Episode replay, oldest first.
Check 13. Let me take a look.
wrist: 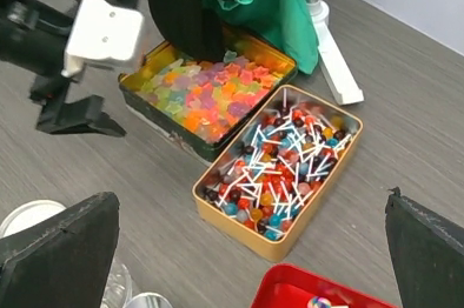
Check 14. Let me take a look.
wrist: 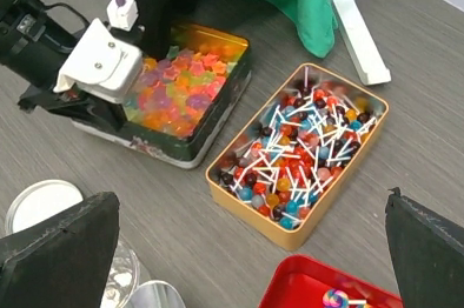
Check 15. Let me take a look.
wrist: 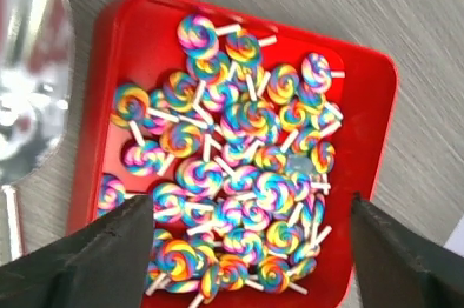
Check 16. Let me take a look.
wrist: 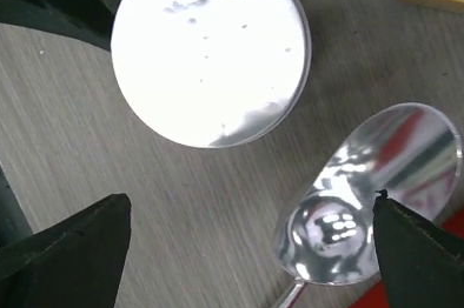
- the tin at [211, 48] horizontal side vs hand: left
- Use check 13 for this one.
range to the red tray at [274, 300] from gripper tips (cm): 33.9
